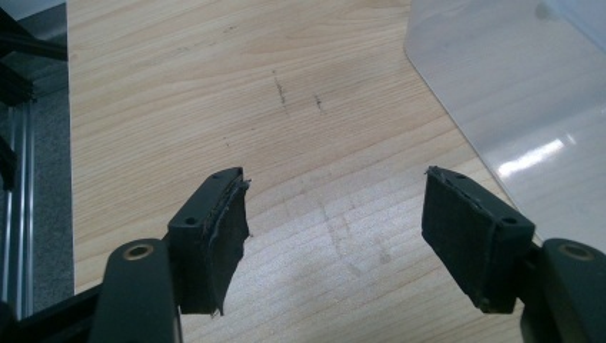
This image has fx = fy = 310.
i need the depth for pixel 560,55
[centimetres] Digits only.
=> 10.1
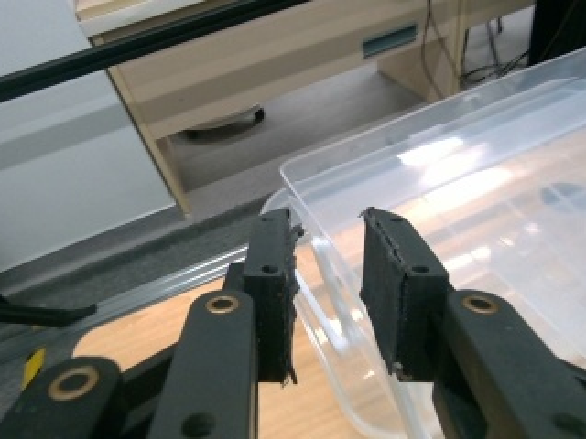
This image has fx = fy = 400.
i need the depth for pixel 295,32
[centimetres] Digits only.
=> 127.1
